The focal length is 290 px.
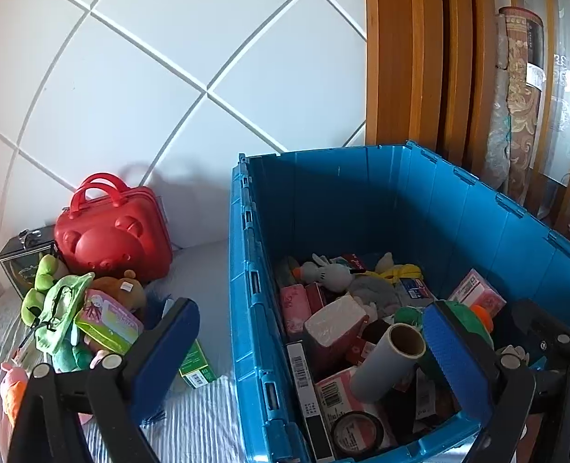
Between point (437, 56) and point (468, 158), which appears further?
point (468, 158)

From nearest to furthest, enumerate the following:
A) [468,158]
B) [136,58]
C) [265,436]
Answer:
[265,436] → [136,58] → [468,158]

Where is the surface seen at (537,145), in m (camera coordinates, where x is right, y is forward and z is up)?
(1.108, 0.850, 0.374)

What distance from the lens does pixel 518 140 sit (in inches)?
31.00

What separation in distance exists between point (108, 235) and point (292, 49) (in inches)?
25.17

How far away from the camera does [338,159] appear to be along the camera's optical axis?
0.595 m

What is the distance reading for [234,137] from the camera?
71.1cm

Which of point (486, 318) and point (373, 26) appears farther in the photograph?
point (373, 26)

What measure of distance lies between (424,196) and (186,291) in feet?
1.921

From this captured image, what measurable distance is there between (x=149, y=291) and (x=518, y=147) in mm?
1329

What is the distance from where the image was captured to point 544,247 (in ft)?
0.860

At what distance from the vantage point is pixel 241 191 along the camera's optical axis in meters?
0.398

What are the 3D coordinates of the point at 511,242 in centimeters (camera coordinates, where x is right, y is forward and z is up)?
(33.1, 32.4, -2.0)

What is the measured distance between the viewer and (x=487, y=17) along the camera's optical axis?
21.02 inches

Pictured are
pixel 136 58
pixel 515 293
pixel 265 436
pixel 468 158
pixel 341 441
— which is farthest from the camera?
pixel 468 158

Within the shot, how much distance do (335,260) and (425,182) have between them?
0.286 meters

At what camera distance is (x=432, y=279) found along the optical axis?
53.7 cm

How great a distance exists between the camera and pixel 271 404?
0.146 meters

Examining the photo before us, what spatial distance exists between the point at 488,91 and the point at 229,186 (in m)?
0.889

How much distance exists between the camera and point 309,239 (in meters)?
0.672

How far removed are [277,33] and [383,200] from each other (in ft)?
1.657

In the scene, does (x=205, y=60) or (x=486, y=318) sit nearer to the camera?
(x=486, y=318)

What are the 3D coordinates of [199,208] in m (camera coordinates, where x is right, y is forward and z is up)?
(-0.242, 0.777, 0.064)
